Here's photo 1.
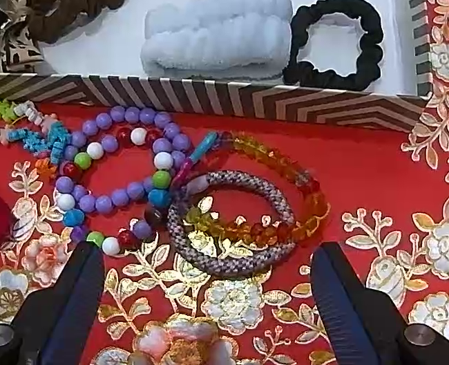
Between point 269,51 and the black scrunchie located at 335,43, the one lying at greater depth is the black scrunchie located at 335,43.
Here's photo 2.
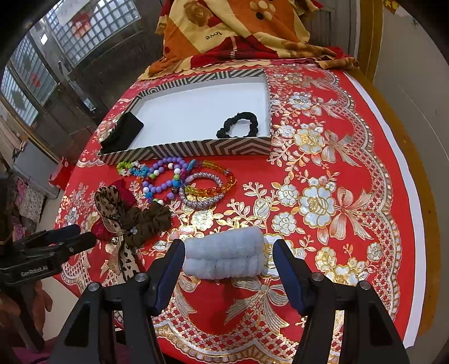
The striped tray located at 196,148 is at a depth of 0.236 m.
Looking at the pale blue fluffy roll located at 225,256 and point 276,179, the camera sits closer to the pale blue fluffy roll located at 225,256.
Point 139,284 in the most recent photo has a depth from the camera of 0.067 m.
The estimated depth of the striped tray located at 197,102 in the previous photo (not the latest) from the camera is 0.216 m.
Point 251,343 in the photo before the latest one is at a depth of 0.190 m.
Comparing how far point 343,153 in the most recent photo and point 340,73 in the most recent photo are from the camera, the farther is point 340,73 in the most recent photo.
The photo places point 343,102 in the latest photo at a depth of 0.258 m.
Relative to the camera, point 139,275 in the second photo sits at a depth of 0.073 m.
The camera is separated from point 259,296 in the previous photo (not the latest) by 0.197 m.
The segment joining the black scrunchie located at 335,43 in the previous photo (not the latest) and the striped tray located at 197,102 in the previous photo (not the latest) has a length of 0.092 m.
